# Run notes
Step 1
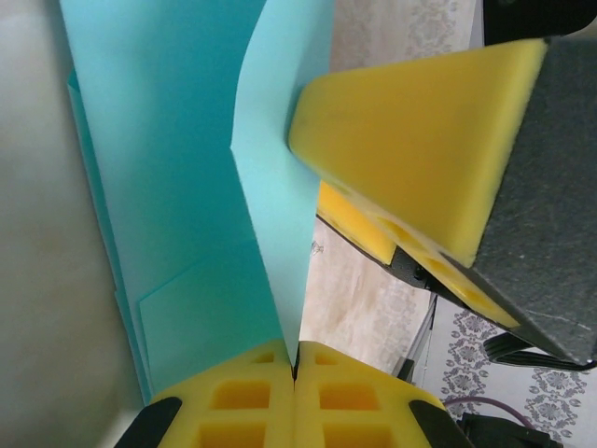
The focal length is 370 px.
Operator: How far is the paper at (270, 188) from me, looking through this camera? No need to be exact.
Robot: About 70 millimetres
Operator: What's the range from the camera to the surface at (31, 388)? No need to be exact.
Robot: About 64 millimetres
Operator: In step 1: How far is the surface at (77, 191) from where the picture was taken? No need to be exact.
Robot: About 66 millimetres
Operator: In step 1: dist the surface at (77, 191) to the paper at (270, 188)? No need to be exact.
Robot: About 35 millimetres
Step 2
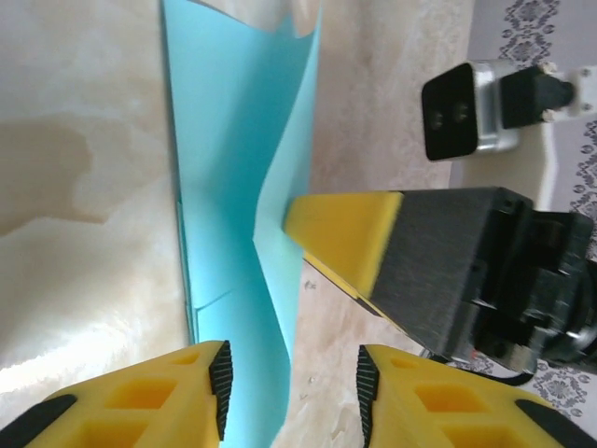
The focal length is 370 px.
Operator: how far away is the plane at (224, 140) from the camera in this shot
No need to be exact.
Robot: About 140 millimetres
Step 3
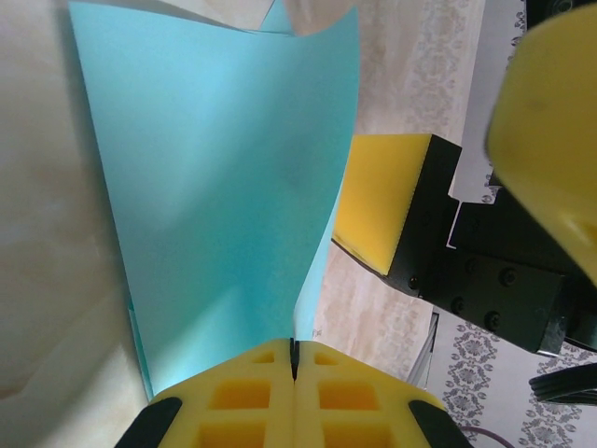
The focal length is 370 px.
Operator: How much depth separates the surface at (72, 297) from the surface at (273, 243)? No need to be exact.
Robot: About 48 millimetres
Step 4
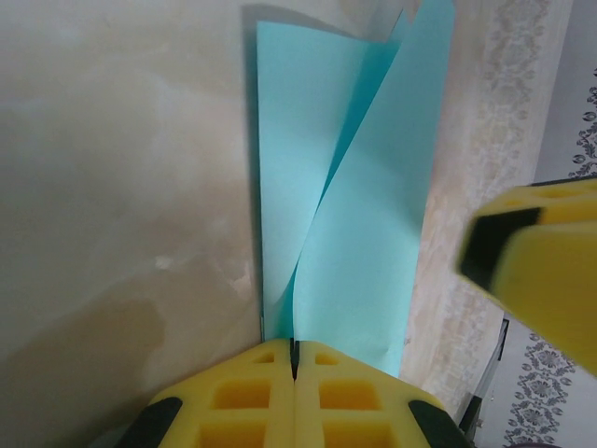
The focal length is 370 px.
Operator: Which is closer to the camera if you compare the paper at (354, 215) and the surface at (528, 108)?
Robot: The paper at (354, 215)
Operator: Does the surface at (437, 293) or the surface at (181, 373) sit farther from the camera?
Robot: The surface at (437, 293)
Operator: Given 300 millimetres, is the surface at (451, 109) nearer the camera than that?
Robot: Yes
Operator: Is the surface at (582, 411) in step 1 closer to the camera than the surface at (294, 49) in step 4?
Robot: No
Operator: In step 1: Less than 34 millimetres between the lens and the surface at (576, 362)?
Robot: No
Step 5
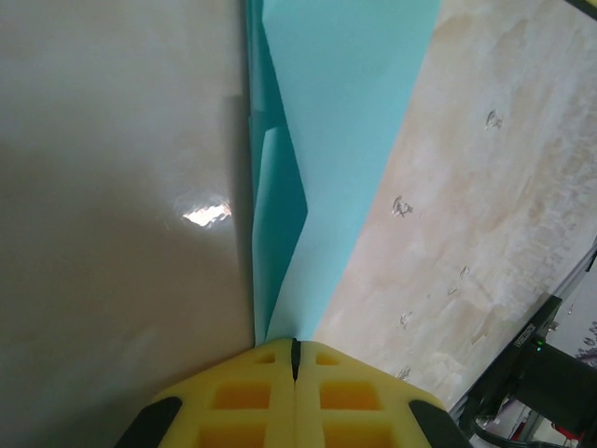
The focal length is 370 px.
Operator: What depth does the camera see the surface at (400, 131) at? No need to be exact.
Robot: About 92 millimetres
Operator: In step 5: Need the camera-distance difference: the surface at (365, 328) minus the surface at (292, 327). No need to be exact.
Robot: About 30 millimetres
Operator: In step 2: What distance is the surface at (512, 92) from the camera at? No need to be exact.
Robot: About 152 millimetres
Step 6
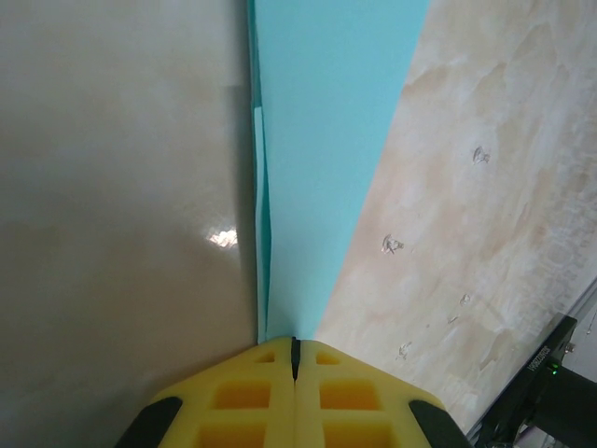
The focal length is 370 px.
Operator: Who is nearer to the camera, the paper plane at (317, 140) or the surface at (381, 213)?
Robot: The paper plane at (317, 140)
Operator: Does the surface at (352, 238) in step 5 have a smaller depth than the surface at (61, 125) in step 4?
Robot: No
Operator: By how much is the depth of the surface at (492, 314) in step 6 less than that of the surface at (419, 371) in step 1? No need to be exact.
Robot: 395 millimetres
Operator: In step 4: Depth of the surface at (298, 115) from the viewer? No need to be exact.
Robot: About 80 millimetres
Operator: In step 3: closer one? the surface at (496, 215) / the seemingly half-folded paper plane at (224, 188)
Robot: The seemingly half-folded paper plane at (224, 188)
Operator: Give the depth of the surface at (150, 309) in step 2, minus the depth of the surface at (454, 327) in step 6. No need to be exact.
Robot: -49 millimetres
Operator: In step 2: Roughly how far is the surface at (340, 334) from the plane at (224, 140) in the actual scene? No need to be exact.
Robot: About 187 millimetres
